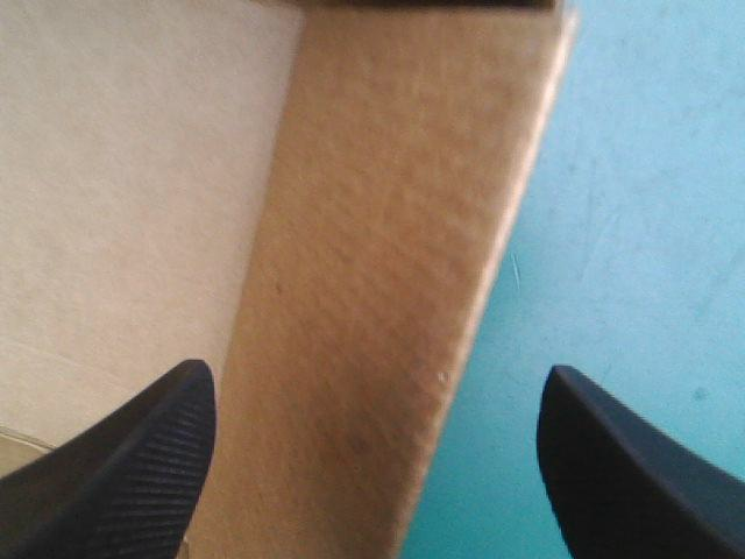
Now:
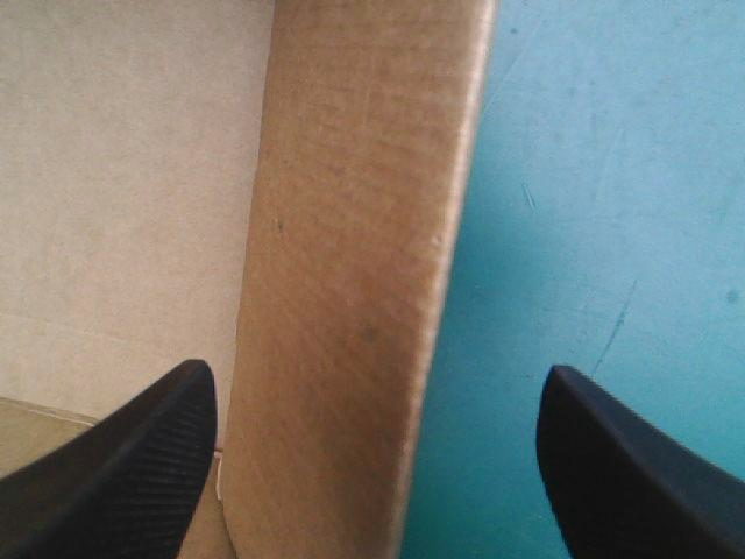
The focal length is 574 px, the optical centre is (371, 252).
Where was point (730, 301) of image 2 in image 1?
[697, 397]
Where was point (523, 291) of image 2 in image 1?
[497, 361]
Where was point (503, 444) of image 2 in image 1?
[459, 509]
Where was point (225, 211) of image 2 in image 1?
[199, 244]
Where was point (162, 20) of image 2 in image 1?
[152, 35]
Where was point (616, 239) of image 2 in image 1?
[596, 321]
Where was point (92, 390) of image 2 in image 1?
[38, 410]
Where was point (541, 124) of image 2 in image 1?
[537, 197]
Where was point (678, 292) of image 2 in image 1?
[650, 381]
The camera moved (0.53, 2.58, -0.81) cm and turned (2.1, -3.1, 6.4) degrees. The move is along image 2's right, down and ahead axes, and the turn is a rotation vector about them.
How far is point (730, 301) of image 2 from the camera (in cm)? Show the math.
Same point in image 1: (697, 397)
Lens distortion: small
Without the rotation = (697, 397) rotated by (-2.1, 3.1, -6.4) degrees = (759, 384)
Disparity in y = 384 − 301 = 83 px
Pixels from centre = 384 − 252 = 132 px
Depth = (focal length × move down − pixels from centre × move ahead) ÷ disparity = (574 × 2.58 − 132 × (-0.81)) ÷ 83 = (1480.92 − (-106.92)) ÷ 83 = 1587.84 ÷ 83 = 19.1 cm
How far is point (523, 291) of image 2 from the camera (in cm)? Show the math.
Same point in image 1: (497, 361)
Lens distortion: small
Without the rotation = (497, 361) rotated by (-2.1, 3.1, -6.4) degrees = (544, 368)
Disparity in y = 368 − 291 = 77 px
Pixels from centre = 368 − 252 = 116 px
Depth = (focal length × move down − pixels from centre × move ahead) ÷ disparity = (574 × 2.58 − 116 × (-0.81)) ÷ 77 = (1480.92 − (-93.96)) ÷ 77 = 1574.88 ÷ 77 = 20.5 cm
